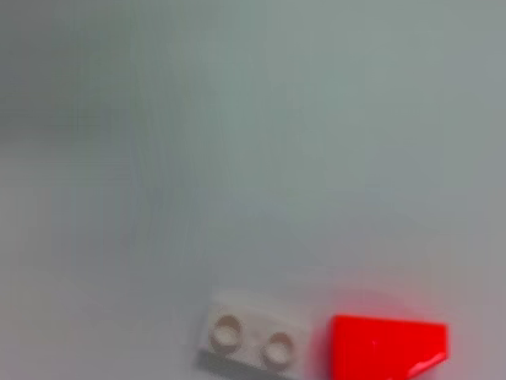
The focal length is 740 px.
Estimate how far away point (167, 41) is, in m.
0.264
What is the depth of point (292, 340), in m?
0.216
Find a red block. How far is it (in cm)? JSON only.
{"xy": [373, 349], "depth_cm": 21.0}
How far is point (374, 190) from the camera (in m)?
0.238
